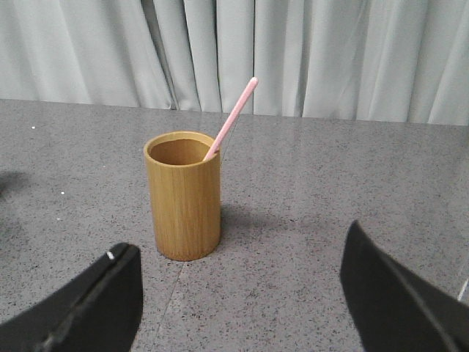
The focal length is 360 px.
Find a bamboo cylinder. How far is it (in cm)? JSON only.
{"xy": [183, 181], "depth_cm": 36.4}
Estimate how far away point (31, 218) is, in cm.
49.4
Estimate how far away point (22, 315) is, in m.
0.07
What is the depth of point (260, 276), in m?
0.41
